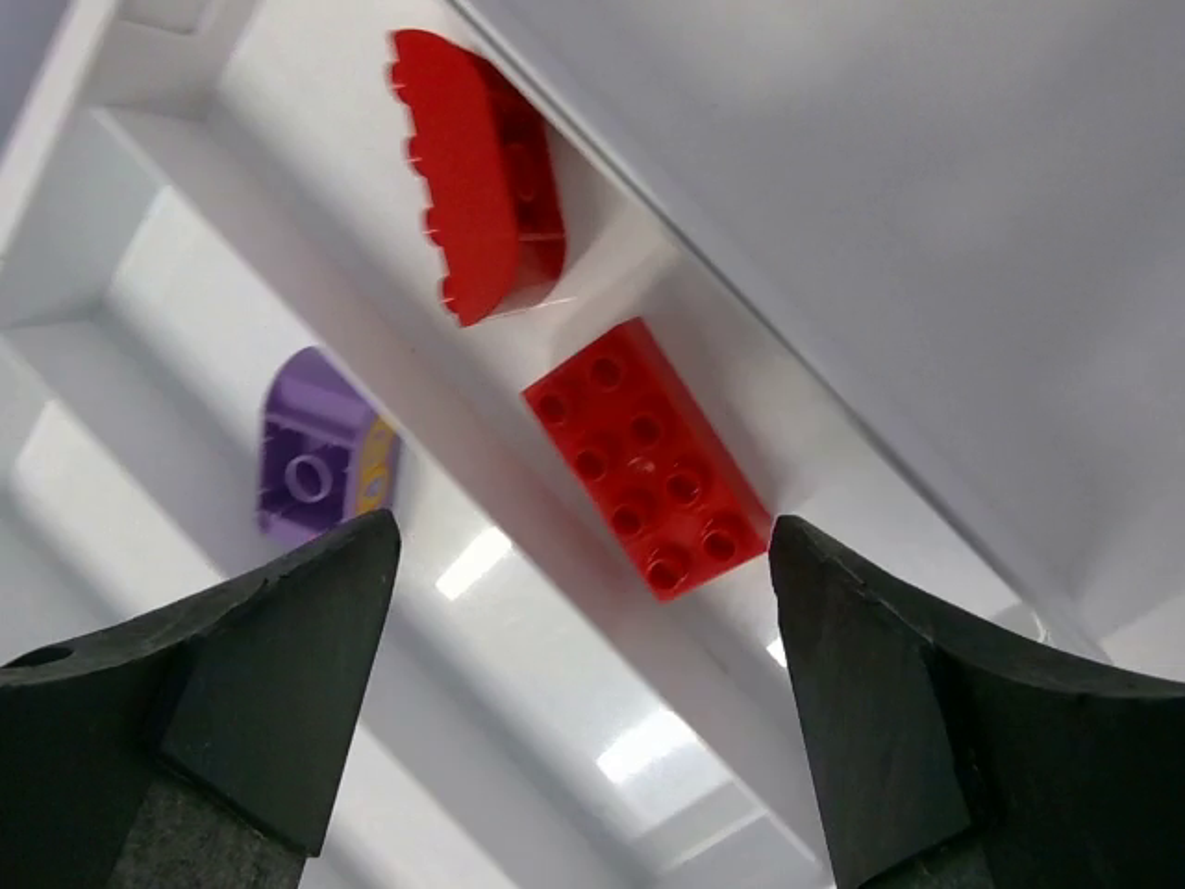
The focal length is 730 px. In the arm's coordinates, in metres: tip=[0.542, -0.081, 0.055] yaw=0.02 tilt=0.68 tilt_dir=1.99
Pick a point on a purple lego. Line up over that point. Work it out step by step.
Purple lego: pixel (326, 463)
Spot straight below the gripper: (610, 501)
Error right in the image ~ -0.073 m
Error up in the image ~ 0.004 m
Image right, in the arm's axes = (cos(yaw), sin(yaw)) = (cos(0.02), sin(0.02)) = (1.000, 0.020)
Image up, in the arm's axes = (-sin(yaw), cos(yaw)) = (-0.020, 1.000)
Move = error right * image right + error up * image up = -0.073 * (1.000, 0.020) + 0.004 * (-0.020, 1.000) = (-0.073, 0.003) m
New position = tip + move = (0.542, -0.081) + (-0.073, 0.003) = (0.469, -0.078) m
Length of the move = sqrt((-0.073)**2 + 0.003**2) = 0.073 m
Already lined up (within 0.02 m)? 0.073 >= 0.02, so no
